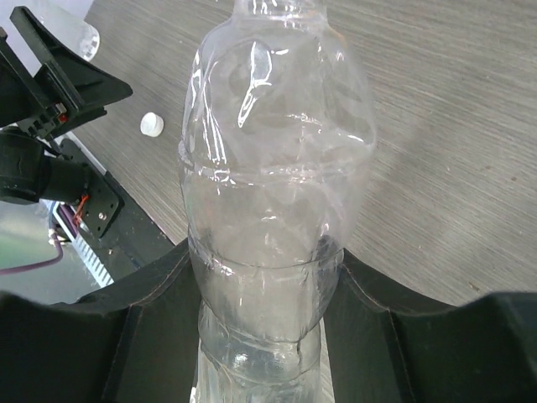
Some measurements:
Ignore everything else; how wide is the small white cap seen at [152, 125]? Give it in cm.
about 3.3 cm
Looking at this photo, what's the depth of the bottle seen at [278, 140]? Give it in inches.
about 4.9 in
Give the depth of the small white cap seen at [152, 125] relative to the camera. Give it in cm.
about 43.8 cm
